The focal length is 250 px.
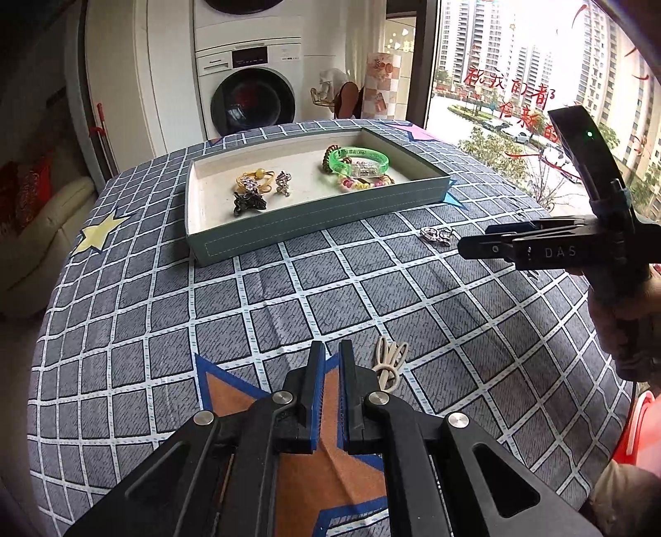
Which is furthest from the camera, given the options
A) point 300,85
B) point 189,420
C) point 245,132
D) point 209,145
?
point 300,85

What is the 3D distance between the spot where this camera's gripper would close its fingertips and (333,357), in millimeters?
29

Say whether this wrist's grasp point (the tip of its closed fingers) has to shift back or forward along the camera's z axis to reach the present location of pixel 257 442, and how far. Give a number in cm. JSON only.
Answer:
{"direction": "back", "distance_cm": 7.4}

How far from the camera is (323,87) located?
3.690 ft

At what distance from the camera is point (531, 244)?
0.117 meters

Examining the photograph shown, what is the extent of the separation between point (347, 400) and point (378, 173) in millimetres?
265

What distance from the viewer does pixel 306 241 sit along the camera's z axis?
9.03 inches

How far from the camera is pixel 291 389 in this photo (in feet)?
0.279

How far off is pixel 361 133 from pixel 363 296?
13.13 inches

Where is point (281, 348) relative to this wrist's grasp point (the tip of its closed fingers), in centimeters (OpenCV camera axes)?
(-3.3, 0.8, 2.8)

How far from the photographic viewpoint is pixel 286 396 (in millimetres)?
78

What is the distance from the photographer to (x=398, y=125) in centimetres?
53.9

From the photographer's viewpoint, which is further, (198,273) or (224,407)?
(198,273)

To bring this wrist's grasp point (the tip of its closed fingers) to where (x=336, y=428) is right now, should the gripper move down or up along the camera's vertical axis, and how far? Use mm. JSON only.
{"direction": "down", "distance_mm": 47}

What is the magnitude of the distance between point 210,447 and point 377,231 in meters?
0.222

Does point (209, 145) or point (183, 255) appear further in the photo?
point (209, 145)

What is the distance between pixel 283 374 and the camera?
0.148 m

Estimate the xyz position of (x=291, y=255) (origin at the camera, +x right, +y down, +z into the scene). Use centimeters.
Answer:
(-3.6, -2.4, 21.6)

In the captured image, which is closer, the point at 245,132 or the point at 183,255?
the point at 183,255

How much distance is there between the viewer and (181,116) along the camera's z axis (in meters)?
1.010

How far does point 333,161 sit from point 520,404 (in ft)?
1.006

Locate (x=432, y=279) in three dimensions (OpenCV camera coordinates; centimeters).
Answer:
(8.2, -0.2, 20.1)

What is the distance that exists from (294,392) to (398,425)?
0.124 ft

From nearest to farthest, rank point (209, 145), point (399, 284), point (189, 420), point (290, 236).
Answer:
point (189, 420), point (399, 284), point (290, 236), point (209, 145)

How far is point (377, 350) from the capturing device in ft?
0.514

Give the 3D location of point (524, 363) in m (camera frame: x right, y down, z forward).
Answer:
(0.148, 0.062, 0.149)

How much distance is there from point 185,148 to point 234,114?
0.943 m
